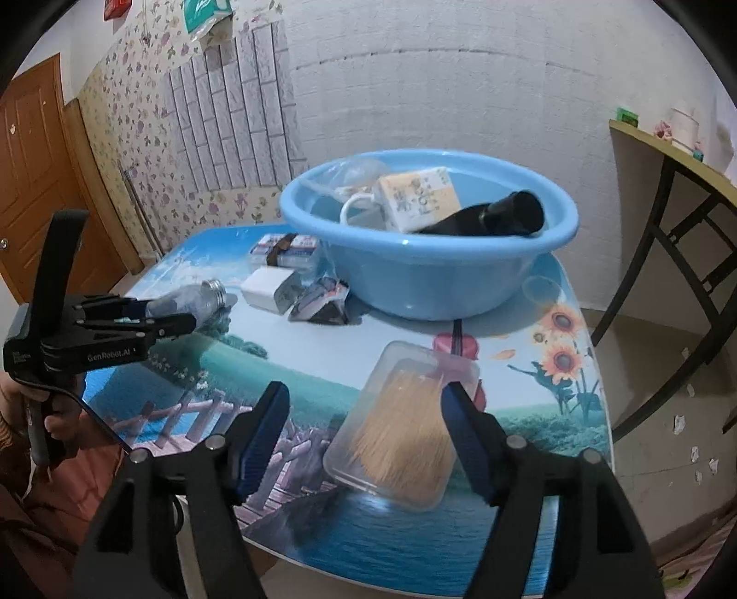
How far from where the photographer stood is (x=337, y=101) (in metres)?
0.630

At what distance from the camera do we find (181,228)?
120.8 cm

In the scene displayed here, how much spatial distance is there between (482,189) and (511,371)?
21.4cm

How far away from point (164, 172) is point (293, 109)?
0.791 m

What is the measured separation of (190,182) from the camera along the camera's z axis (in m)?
0.975

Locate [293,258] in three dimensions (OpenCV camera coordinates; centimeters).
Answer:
(-7.1, -5.2, 26.7)

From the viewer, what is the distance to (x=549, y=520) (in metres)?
0.099

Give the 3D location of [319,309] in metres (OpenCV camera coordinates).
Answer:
(-0.034, -0.001, 0.210)

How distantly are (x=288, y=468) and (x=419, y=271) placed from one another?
0.143 m

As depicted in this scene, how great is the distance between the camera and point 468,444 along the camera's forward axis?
3.24 inches

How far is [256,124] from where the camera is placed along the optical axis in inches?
28.83

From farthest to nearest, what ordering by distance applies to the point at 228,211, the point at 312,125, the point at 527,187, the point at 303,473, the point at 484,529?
the point at 228,211
the point at 312,125
the point at 527,187
the point at 303,473
the point at 484,529

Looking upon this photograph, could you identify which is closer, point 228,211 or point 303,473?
point 303,473

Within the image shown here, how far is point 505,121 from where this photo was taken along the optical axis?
20.94 inches

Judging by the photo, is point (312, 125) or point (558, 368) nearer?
point (558, 368)

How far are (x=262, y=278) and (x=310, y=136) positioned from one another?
2.294 feet

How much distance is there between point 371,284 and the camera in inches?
7.71

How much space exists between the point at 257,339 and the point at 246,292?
0.165 feet

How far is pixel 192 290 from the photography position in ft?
0.777

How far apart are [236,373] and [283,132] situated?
2.729 feet

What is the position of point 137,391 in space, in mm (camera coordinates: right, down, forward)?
(-213, 75, 191)

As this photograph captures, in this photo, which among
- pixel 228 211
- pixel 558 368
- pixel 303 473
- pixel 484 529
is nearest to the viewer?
pixel 484 529

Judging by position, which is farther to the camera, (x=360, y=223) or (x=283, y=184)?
(x=283, y=184)
